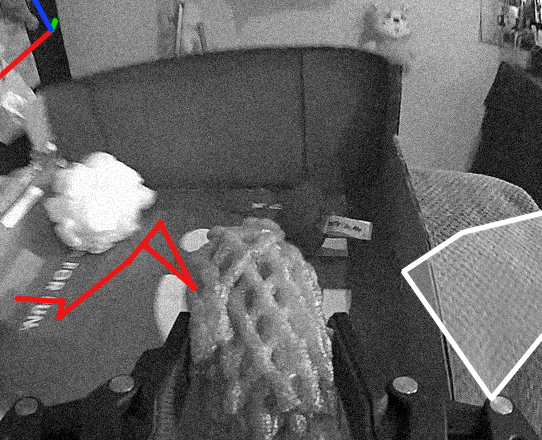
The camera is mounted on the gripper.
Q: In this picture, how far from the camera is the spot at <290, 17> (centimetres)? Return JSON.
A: {"answer_cm": 102.8}
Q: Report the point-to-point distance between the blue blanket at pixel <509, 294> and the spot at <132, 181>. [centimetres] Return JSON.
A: {"answer_cm": 32.1}
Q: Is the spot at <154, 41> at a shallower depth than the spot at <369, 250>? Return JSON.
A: {"answer": false}
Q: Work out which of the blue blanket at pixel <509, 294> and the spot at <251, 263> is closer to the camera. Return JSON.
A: {"answer": "spot at <251, 263>"}
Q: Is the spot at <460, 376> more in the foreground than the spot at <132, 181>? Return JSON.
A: {"answer": true}
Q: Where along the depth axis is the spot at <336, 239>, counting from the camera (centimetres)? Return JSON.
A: {"answer_cm": 27.1}
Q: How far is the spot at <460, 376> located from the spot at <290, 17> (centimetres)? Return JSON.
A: {"answer_cm": 117.8}
